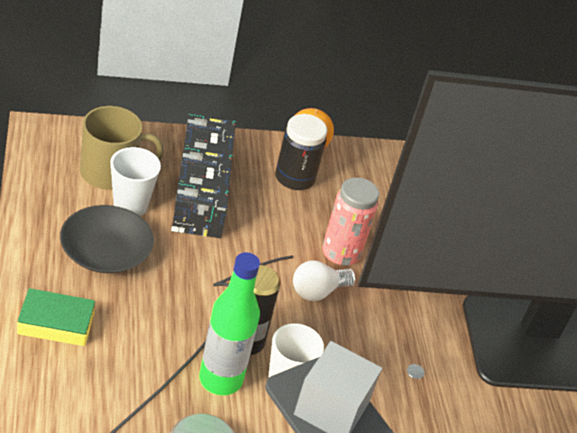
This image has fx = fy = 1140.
Estimate the distance from the camera to the sponge at (56, 317).
Answer:
1.52m
So how far is the box at (205, 177) from the sponge at (56, 317)?
Answer:
0.33m
Going by depth from the camera, is the box at (205, 177) the nearer one relative to the spot at pixel (574, 210)?
Answer:
Nope
